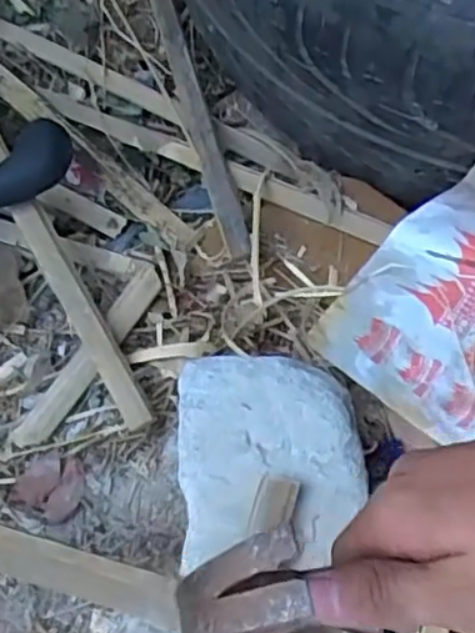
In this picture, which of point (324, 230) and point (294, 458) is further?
point (324, 230)

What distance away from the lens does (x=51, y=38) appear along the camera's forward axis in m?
0.61

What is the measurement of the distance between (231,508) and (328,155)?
0.840 feet

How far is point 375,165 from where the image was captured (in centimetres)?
48.6

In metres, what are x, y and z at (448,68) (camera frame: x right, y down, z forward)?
(0.110, -0.129, 0.380)

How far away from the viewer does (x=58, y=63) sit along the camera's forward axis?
0.61 m

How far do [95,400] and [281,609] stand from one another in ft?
0.99

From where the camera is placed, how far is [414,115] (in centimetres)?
42.1

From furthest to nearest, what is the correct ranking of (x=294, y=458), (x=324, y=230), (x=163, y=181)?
1. (x=163, y=181)
2. (x=324, y=230)
3. (x=294, y=458)

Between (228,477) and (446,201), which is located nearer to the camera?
(228,477)

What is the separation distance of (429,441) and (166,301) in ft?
0.68

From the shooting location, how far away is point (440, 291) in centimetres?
48.4

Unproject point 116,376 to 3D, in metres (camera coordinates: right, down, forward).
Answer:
(-0.079, 0.039, 0.485)

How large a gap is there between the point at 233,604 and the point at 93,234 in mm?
383

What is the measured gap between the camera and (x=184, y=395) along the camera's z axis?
431 millimetres

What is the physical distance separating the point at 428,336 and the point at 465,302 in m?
0.04

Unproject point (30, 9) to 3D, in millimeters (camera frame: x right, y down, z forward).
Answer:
(-173, -258, 622)

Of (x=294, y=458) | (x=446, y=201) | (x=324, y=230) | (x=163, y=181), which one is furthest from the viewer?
(x=163, y=181)

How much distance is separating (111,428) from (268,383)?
0.13m

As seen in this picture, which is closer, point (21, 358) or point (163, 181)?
point (21, 358)

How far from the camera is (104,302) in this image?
538mm

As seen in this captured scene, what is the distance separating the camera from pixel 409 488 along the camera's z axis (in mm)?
264

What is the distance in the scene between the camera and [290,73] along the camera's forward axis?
0.46m
